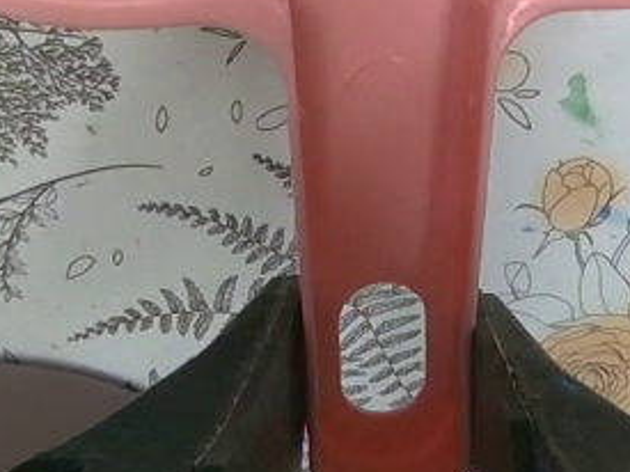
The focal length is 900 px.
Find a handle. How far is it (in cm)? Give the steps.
Position in the image: (392, 76)
Endpoints: (300, 235), (481, 231)
Apparent span = sqrt((481 - 300)^2 + (235 - 231)^2) = 181 px
Real span: about 2.4 cm
Depth = focal length * real span / apparent span = 900 * 2.4 / 181 = 11.9 cm
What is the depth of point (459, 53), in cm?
11.2
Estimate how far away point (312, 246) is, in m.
0.121
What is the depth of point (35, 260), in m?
0.201
